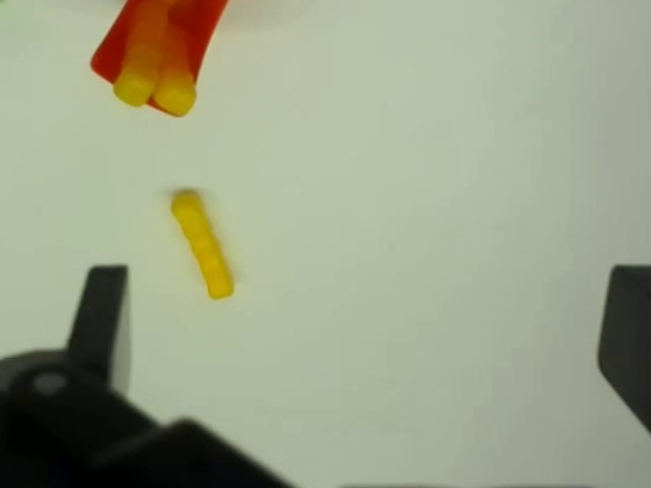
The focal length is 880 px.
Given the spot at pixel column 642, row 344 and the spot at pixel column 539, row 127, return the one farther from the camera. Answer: the spot at pixel column 539, row 127
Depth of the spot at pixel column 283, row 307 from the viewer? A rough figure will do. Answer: 42 cm
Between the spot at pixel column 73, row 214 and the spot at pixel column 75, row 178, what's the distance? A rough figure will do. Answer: 2 cm
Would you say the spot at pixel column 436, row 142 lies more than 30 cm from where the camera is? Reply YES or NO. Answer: YES
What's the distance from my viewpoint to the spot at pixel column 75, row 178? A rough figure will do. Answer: 37 cm
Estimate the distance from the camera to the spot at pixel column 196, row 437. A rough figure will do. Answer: 10 cm
